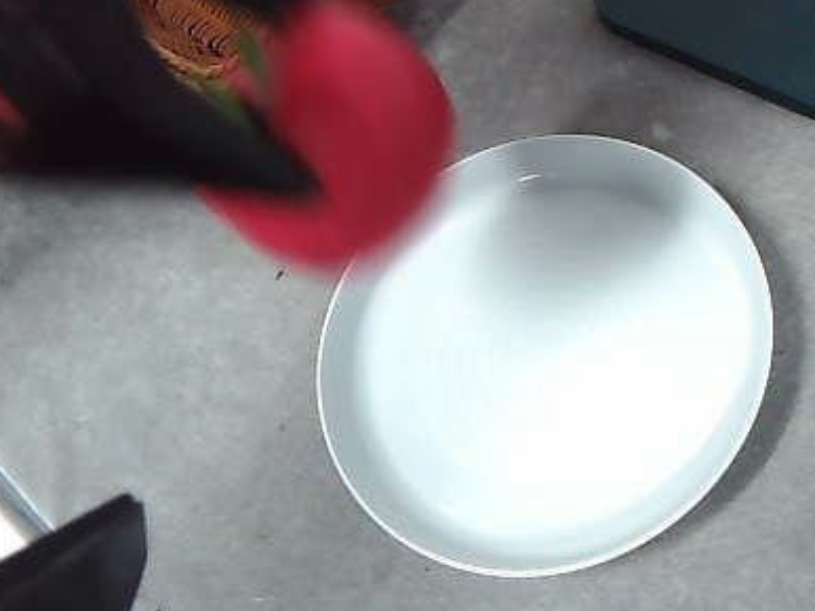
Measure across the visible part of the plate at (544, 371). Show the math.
True span ≈ 18.4 cm
Edges: (383, 525), (716, 192)
Span in pixels = √((716 - 383)² + (525 - 192)²) = 471 px
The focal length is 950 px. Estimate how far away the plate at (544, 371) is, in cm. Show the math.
Depth = focal length × true span / span in pixels = 950 × 18.4 / 471 = 37.1 cm
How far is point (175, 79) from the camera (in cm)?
20.9
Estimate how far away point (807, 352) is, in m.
0.353
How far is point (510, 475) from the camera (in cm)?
36.7
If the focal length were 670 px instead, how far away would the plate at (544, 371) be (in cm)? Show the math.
Depth = focal length × true span / span in pixels = 670 × 18.4 / 471 = 26.2 cm
